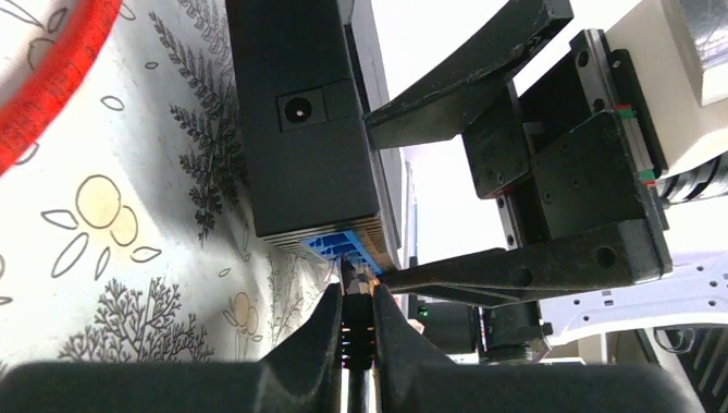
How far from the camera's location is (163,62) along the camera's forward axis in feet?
0.364

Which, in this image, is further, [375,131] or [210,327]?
[375,131]

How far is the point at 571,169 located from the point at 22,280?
0.567ft

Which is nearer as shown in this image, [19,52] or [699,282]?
[19,52]

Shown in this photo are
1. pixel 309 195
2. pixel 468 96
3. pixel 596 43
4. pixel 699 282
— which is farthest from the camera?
pixel 699 282

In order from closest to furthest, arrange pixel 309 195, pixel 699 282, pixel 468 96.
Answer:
pixel 309 195 → pixel 468 96 → pixel 699 282

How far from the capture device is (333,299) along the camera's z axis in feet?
0.408

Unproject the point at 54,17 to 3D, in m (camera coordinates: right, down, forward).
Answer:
(-0.053, -0.032, 0.081)

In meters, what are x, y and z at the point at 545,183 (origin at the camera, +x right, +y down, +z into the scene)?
(0.075, -0.009, 0.193)

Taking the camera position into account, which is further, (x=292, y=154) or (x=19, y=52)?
(x=292, y=154)

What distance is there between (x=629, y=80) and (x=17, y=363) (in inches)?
7.41

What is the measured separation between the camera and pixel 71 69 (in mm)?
75

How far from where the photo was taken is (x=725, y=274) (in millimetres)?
428

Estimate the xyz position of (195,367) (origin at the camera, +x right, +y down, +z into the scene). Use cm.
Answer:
(-1.2, 1.2, 3.4)

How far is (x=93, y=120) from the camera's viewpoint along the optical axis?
8.7 cm

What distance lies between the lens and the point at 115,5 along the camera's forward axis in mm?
87

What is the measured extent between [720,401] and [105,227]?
4.694 meters

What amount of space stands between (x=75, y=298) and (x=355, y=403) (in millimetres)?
71

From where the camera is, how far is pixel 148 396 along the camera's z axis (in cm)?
3.2

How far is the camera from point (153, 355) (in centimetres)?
9.4

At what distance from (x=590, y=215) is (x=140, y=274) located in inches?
6.04

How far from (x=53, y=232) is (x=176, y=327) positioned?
3.7 centimetres

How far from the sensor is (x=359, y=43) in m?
0.233
